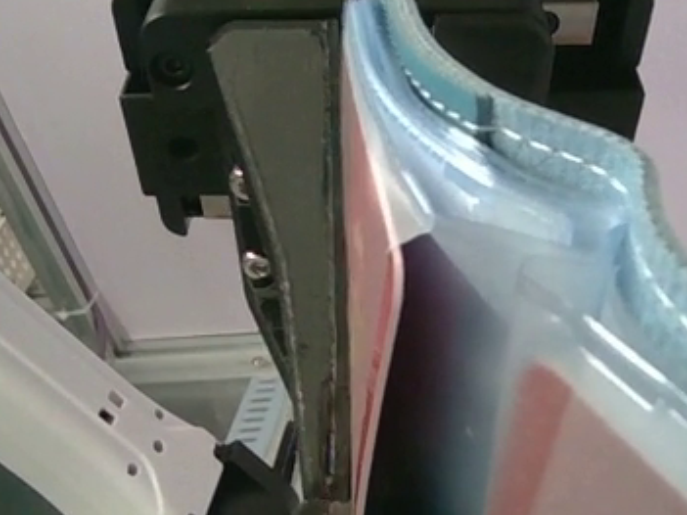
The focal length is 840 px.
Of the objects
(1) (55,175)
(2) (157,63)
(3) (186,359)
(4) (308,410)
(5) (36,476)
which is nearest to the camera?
(4) (308,410)

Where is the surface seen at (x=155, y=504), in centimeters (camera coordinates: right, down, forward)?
(-8.5, 11.1, 38.0)

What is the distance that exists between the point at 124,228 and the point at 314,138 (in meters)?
0.628

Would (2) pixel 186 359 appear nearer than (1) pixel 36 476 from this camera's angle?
No

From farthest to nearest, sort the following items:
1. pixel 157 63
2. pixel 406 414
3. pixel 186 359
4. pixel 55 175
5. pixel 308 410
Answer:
1. pixel 186 359
2. pixel 55 175
3. pixel 157 63
4. pixel 308 410
5. pixel 406 414

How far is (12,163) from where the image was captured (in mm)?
696

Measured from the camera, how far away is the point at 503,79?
0.437 ft

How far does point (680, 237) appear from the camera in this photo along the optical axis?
2.007 feet

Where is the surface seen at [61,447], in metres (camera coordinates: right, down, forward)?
(-0.122, 0.082, 0.364)

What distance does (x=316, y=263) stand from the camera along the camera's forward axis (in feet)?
0.397

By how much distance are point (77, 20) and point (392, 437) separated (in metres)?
0.604

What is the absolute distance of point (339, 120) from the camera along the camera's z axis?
128mm

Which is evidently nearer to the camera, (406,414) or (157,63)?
(406,414)

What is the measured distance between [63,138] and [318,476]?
63.2 cm

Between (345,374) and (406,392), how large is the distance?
29 millimetres

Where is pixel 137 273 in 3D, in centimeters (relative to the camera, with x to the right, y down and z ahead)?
(-18.4, 1.4, 75.5)

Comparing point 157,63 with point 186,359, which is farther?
point 186,359

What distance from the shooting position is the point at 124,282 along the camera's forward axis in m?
0.765

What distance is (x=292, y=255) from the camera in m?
0.122

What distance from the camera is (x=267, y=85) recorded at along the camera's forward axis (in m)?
0.133

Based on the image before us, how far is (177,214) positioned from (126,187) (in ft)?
1.760

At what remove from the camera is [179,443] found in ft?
1.320
